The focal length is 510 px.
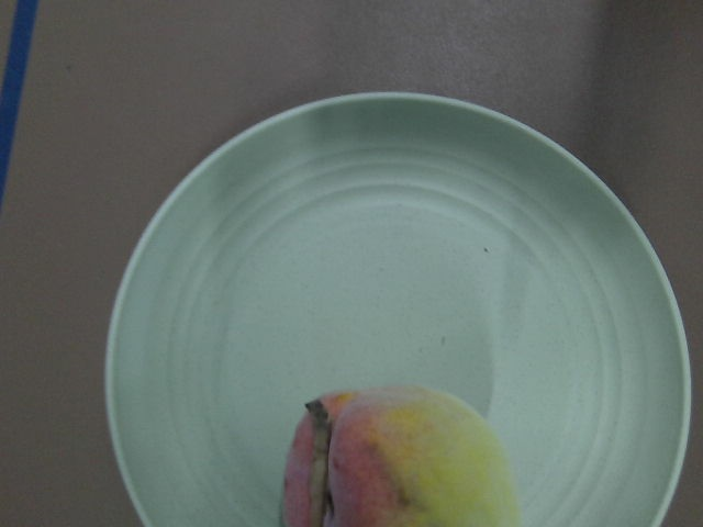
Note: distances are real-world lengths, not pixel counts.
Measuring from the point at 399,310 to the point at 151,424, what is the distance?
0.114 m

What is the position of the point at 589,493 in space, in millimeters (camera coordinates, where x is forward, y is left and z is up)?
(209, -98, -96)

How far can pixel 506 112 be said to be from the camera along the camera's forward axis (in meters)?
0.223

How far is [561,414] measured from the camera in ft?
0.717

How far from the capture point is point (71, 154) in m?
0.231

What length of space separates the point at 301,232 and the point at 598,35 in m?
0.156

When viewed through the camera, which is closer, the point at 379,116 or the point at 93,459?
the point at 379,116

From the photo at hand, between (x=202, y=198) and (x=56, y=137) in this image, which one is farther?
(x=56, y=137)

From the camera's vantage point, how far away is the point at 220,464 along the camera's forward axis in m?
0.216

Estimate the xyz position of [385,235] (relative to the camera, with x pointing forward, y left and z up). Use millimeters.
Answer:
(223, -15, 11)

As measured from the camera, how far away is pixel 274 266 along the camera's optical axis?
224 mm

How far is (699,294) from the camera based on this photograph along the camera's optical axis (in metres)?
0.220

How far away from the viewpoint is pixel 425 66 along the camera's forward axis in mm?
225

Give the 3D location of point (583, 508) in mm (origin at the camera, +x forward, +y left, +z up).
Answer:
(209, -96, -102)

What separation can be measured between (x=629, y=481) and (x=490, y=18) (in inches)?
8.04

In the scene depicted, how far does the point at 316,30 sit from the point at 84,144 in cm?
11.8

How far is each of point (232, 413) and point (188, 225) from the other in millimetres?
84

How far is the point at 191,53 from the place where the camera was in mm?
229

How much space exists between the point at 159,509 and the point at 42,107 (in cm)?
18.5

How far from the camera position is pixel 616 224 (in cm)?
20.4
